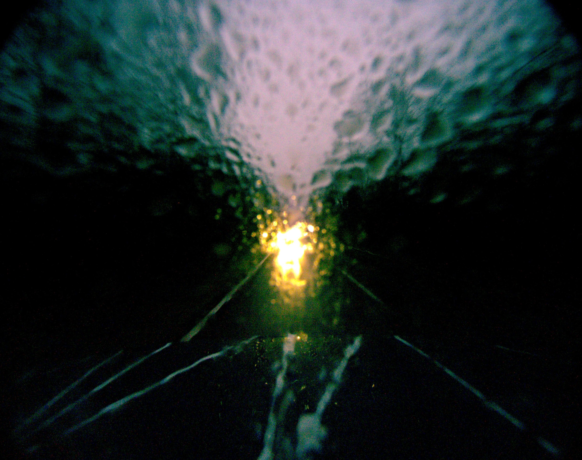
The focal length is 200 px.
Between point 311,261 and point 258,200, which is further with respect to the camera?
point 258,200

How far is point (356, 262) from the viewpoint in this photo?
10365 mm

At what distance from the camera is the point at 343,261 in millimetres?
10679

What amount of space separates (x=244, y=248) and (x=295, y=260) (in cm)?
1128

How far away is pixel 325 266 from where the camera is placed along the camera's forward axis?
354 inches

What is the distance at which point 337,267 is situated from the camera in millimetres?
8845

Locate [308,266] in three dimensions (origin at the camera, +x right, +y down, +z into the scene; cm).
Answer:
(74, 153, 919)

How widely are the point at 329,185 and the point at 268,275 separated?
5942cm

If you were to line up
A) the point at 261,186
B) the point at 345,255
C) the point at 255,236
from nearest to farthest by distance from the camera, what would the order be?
the point at 345,255 < the point at 255,236 < the point at 261,186

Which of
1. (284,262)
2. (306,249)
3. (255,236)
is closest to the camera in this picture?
(284,262)

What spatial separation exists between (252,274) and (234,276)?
29.2 inches

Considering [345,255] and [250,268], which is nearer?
[250,268]

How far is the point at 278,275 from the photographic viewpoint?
760 centimetres

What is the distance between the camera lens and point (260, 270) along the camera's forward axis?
8644mm

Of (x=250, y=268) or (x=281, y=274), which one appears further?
(x=250, y=268)

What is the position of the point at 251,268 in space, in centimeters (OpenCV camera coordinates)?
(-186, 168, 936)

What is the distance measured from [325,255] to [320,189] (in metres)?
61.4

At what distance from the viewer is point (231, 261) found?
12.2 metres

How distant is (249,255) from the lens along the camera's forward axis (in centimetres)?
1482

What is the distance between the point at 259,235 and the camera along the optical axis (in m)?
50.3

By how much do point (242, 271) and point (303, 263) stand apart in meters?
2.89

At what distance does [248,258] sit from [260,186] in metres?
51.3

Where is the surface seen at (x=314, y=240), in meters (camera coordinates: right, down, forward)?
(3.37, 1.21, 31.47)
